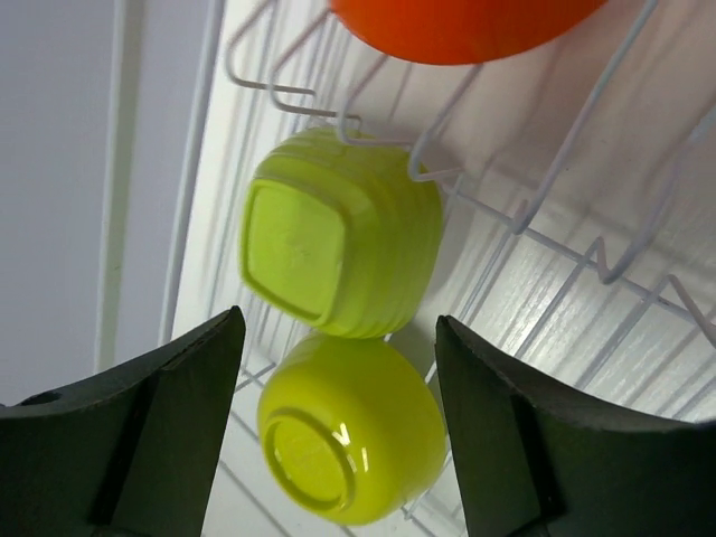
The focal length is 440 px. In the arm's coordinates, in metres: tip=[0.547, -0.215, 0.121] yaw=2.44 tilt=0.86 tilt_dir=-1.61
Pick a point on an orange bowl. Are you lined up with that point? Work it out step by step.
Orange bowl: pixel (439, 33)
Where the gripper would land if it went straight down: (460, 268)
Error right in the image ≈ 0.024 m (measured parallel to the ground, though from here the point appears left of the landing spot)
Error up in the image ≈ 0.090 m
Image right, in the arm's axes = (cos(yaw), sin(yaw)) = (cos(2.44), sin(2.44)) = (-0.764, 0.645)
Image up, in the arm's axes = (-sin(yaw), cos(yaw)) = (-0.645, -0.764)
Move = error right × image right + error up × image up = 0.024 × (-0.764, 0.645) + 0.090 × (-0.645, -0.764) = (-0.076, -0.053) m
Target = tip + move = (0.547, -0.215) + (-0.076, -0.053) = (0.471, -0.268) m
Distance to move = √((-0.076)² + (-0.053)²) = 0.093 m
Lined up (within 0.02 m)? 0.093 ≥ 0.02, so no
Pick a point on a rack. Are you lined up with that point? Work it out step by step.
Rack: pixel (319, 95)
Where the gripper would land if it went straight down: (460, 268)
Error right in the image ≈ -0.092 m
Error up in the image ≈ 0.091 m
Image right, in the arm's axes = (cos(yaw), sin(yaw)) = (cos(2.44), sin(2.44)) = (-0.764, 0.645)
Image up, in the arm's axes = (-sin(yaw), cos(yaw)) = (-0.645, -0.764)
Move = error right × image right + error up × image up = -0.092 × (-0.764, 0.645) + 0.091 × (-0.645, -0.764) = (0.012, -0.129) m
Target = tip + move = (0.547, -0.215) + (0.012, -0.129) = (0.559, -0.344) m
Distance to move = √(0.012² + (-0.129)²) = 0.130 m
Lined up (within 0.02 m)? 0.130 ≥ 0.02, so no
